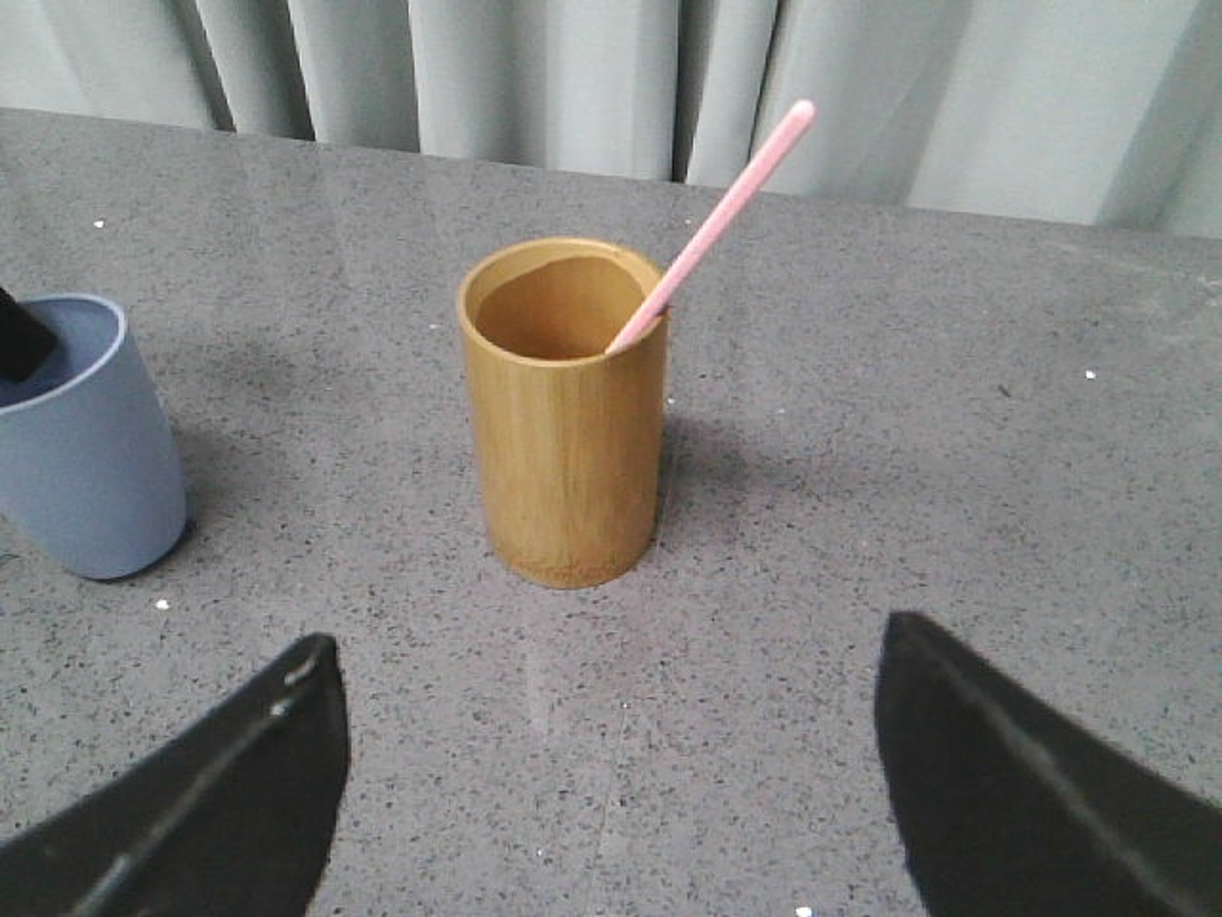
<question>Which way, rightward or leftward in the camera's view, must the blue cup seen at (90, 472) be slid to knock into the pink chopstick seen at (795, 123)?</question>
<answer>Rightward</answer>
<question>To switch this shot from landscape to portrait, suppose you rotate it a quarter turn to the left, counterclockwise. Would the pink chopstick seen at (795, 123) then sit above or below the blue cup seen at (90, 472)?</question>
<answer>Above</answer>
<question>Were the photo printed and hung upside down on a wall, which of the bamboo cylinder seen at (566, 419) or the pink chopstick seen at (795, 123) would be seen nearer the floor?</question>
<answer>The pink chopstick</answer>
